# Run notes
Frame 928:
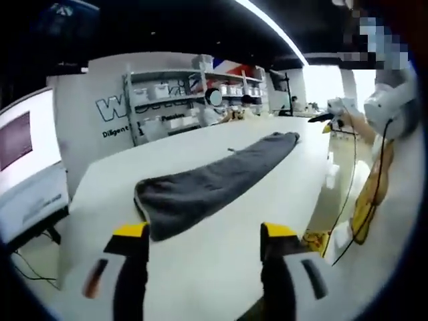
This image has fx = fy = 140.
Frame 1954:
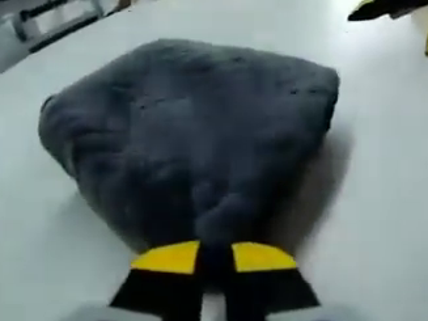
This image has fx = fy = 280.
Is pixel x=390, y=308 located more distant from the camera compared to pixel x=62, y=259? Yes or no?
No.
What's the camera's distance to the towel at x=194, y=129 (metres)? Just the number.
0.16
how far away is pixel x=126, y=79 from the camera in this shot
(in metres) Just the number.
0.19
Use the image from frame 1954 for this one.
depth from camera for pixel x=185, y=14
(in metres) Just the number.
0.68
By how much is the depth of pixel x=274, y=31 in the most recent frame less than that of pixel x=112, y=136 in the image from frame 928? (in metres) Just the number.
1.70
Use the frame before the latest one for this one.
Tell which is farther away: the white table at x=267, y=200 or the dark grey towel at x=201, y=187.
dark grey towel
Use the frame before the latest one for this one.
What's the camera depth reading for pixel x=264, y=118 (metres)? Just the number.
1.57
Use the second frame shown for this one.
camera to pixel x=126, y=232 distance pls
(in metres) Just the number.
0.15
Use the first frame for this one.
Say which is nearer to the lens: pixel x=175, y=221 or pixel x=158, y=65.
pixel x=175, y=221
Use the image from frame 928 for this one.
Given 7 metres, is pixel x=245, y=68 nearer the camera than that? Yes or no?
Yes.
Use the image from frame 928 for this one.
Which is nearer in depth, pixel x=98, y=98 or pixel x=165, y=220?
pixel x=165, y=220
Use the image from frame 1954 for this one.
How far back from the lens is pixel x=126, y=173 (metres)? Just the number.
0.14
